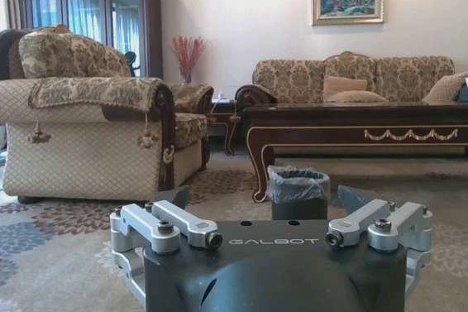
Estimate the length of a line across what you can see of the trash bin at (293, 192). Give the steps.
Real size ≈ 22.3 cm
Opposite edges: (269, 192), (329, 192)
Size in the image = 329 − 269 = 60 px
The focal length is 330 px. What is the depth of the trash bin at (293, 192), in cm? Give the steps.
Distance from the camera = focal length × real size / size in the image = 330 × 22.3 / 60 = 122.7 cm
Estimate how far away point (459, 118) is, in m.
1.626
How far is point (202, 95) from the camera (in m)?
2.425
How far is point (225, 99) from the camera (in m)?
3.140
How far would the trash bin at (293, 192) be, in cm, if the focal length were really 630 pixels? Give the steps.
Distance from the camera = focal length × real size / size in the image = 630 × 22.3 / 60 = 234.2 cm
